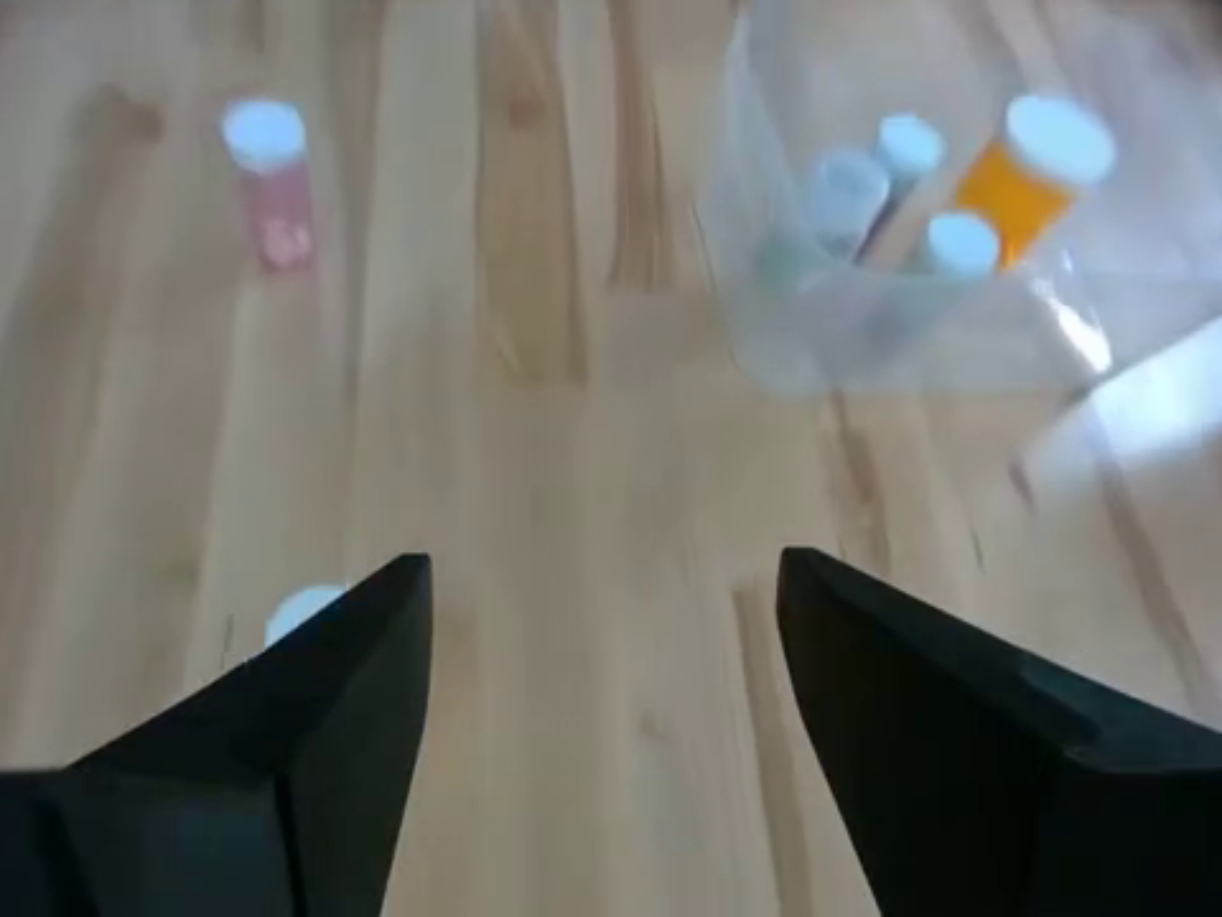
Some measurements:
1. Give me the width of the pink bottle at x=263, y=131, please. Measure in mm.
Around 23 millimeters across.
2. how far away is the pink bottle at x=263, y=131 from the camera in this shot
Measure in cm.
The depth is 27.7 centimeters.
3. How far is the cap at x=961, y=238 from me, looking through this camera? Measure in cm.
About 28.7 centimeters from the camera.
